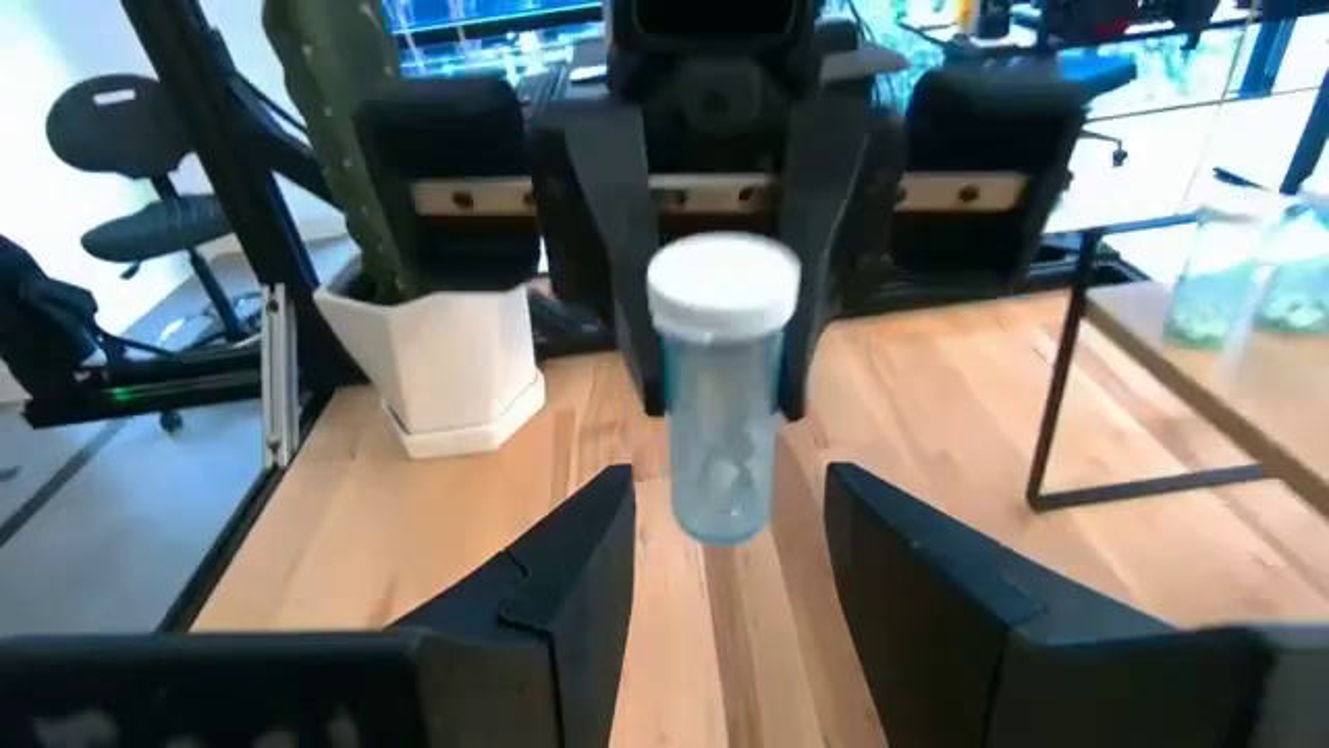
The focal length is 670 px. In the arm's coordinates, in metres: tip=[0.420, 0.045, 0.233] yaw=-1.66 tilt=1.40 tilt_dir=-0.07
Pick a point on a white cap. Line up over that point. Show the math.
White cap: at (721, 277)
Going straight down, the gripper lands: below the image
Offset right in the image ≈ 0.001 m
Offset up in the image ≈ 0.025 m
Image right, in the arm's axes = (cos(yaw), sin(yaw)) = (cos(-1.66), sin(-1.66)) = (-0.089, -0.996)
Image up, in the arm's axes = (-sin(yaw), cos(yaw)) = (0.996, -0.089)
Move = offset right × image right + offset up × image up = 0.001 × (-0.089, -0.996) + 0.025 × (0.996, -0.089) = (0.025, -0.003) m
Goal = tip + move = (0.420, 0.045) + (0.025, -0.003) = (0.445, 0.042) m
Distance to move = √(0.025² + (-0.003)²) = 0.025 m
Lined up already (within 0.02 m)? 0.025 ≥ 0.02, so no
